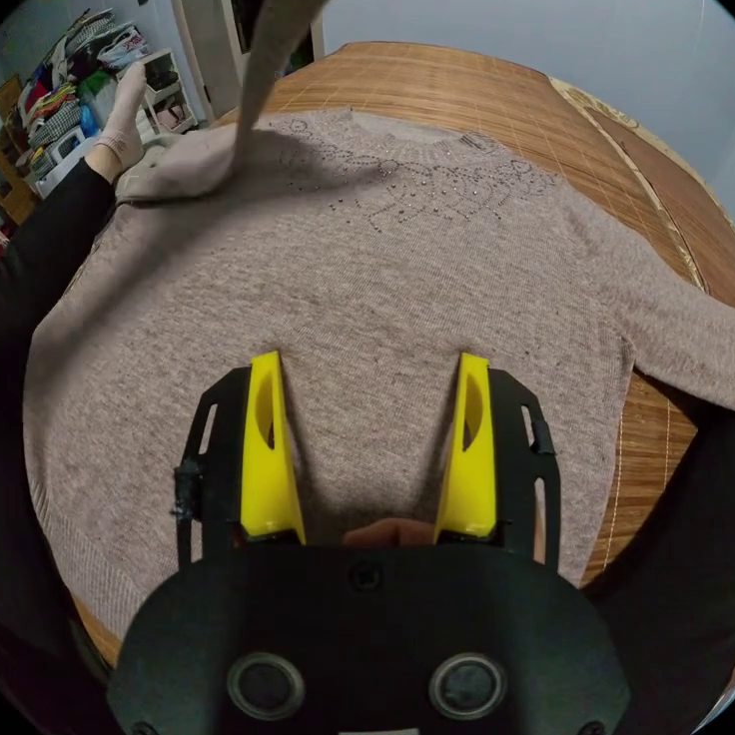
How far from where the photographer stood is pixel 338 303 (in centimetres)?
17.5

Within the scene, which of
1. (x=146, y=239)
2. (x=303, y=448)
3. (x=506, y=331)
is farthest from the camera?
(x=146, y=239)

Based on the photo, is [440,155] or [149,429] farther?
[440,155]

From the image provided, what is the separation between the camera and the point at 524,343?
6.53 inches

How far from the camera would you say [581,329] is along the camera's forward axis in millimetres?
169

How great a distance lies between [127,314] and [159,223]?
108 millimetres

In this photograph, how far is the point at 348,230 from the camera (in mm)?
197

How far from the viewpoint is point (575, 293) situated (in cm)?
17.9

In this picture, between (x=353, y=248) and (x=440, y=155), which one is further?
(x=440, y=155)

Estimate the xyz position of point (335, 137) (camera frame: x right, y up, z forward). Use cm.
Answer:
(-3.7, 26.2, 25.3)

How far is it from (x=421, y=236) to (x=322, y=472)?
176 millimetres

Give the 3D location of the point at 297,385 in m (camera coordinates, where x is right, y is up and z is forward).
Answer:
(-0.040, -0.011, 0.157)

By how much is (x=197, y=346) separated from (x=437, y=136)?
34.2 centimetres

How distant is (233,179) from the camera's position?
22.8 cm

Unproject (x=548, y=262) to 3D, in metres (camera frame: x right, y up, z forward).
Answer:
(0.147, 0.085, 0.190)

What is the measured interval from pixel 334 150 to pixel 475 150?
0.16 metres

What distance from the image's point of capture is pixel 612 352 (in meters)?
0.16

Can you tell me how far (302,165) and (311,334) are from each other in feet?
0.64

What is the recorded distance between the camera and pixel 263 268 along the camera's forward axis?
0.612 feet

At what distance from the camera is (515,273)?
0.605 feet

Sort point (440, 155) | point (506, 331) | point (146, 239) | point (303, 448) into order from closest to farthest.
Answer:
point (303, 448) < point (506, 331) < point (146, 239) < point (440, 155)

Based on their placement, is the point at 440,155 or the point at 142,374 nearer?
the point at 142,374

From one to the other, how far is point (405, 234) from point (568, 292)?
0.442 ft
